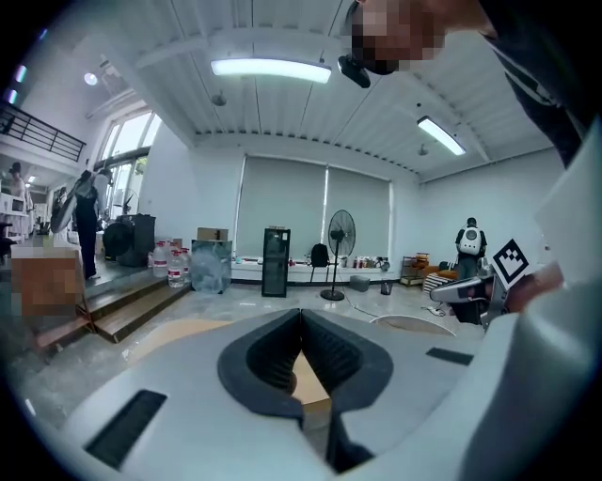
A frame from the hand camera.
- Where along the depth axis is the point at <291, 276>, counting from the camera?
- 273 cm
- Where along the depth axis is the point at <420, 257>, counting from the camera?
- 296 cm
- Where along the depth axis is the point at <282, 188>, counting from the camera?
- 285 cm
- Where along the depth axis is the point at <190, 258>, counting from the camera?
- 191 cm
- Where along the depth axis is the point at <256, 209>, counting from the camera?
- 276 cm
